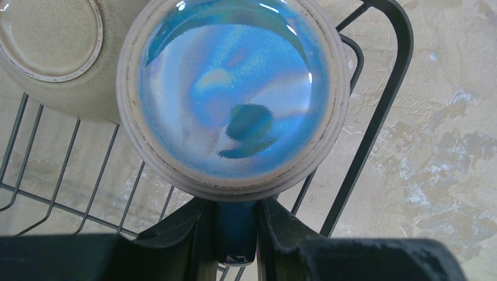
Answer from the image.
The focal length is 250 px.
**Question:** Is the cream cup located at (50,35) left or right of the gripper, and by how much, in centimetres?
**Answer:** 10.3 centimetres to the left.

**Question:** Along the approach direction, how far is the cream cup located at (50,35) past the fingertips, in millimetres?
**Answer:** 53 millimetres.

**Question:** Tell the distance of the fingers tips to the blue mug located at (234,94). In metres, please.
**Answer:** 0.072 metres.

